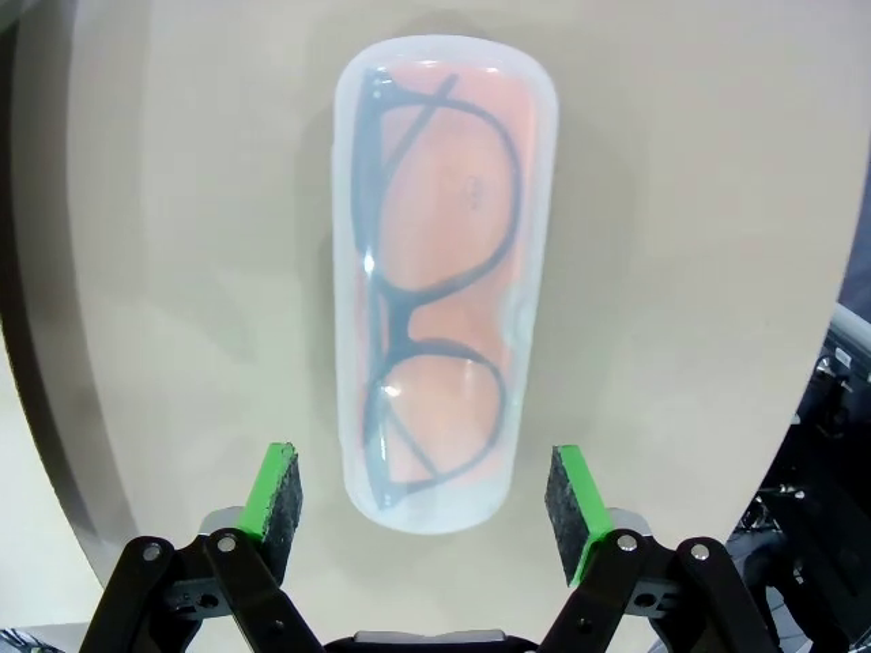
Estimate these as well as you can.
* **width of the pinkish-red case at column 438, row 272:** 6.8 centimetres
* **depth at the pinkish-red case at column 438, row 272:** 14.9 centimetres
